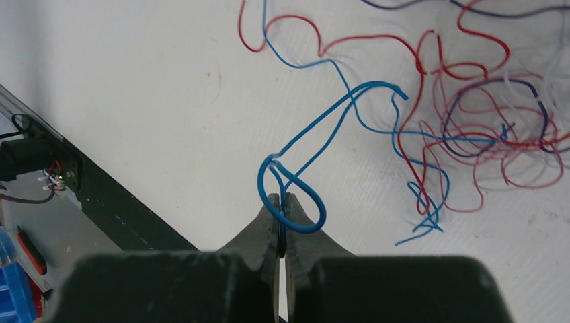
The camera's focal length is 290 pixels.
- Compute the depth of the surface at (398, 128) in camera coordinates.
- 0.232 metres.
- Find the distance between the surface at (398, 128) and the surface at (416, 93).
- 0.030 metres.
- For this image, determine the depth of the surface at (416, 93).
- 0.220 metres.
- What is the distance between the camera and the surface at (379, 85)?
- 0.231 metres.
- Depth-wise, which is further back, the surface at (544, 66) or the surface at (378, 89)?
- The surface at (378, 89).
